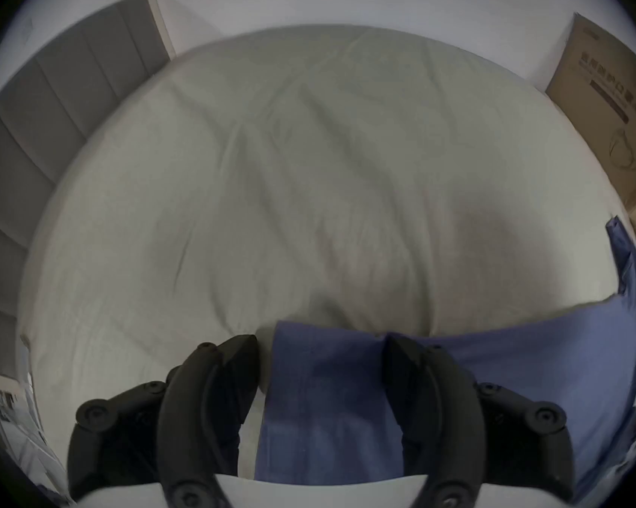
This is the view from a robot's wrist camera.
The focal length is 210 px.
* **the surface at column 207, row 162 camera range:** 5.6 in
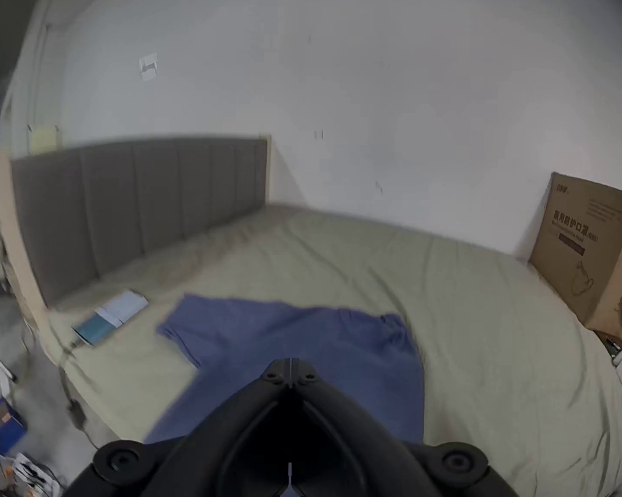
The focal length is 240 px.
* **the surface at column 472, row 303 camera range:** 22.2 in
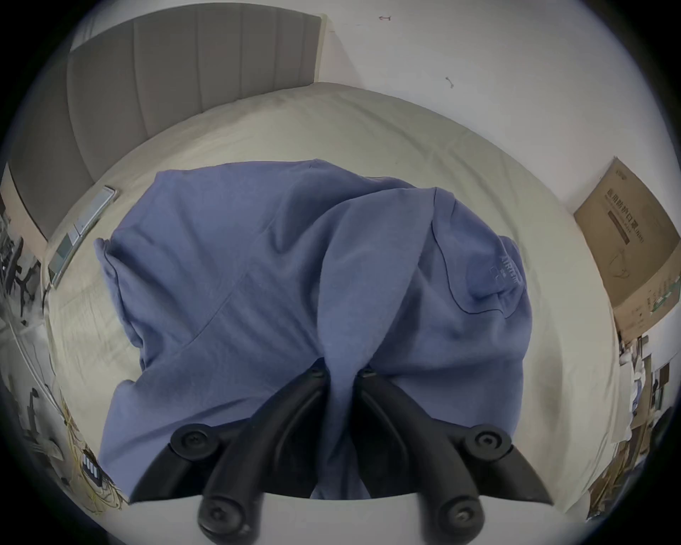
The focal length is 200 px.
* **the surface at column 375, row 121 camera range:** 13.0 in
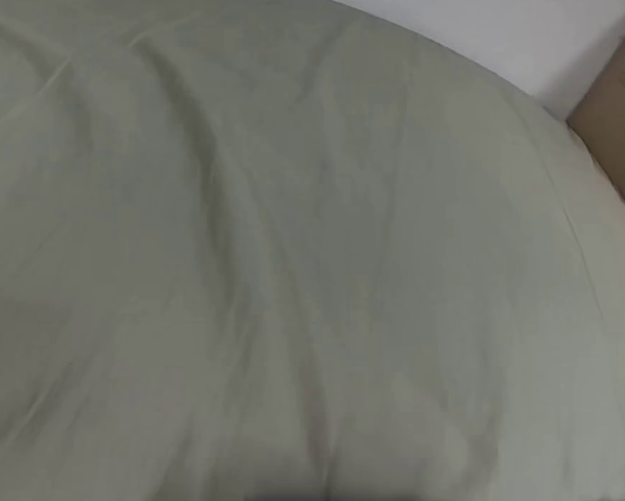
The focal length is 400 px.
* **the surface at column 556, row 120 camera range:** 34.5 in
